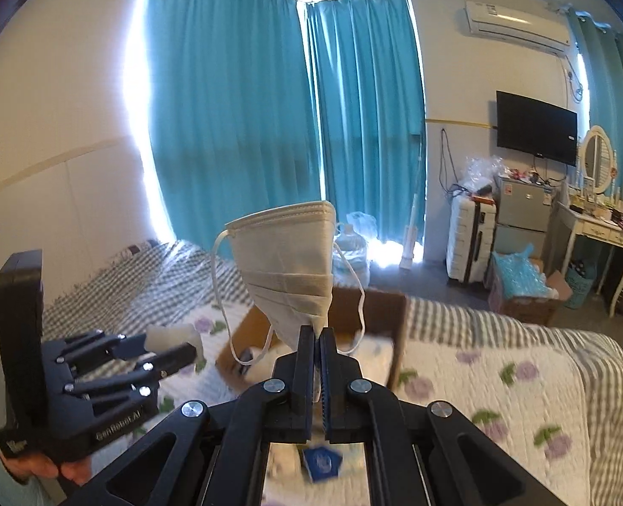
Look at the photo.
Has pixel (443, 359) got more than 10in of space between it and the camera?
yes
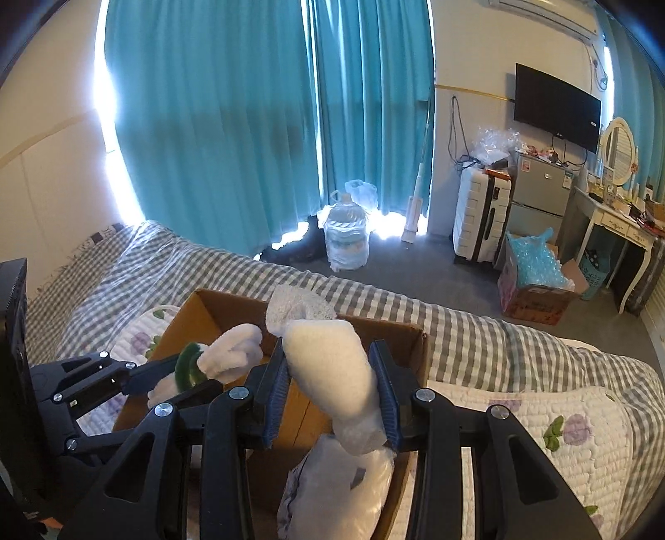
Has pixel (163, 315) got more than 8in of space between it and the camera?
yes
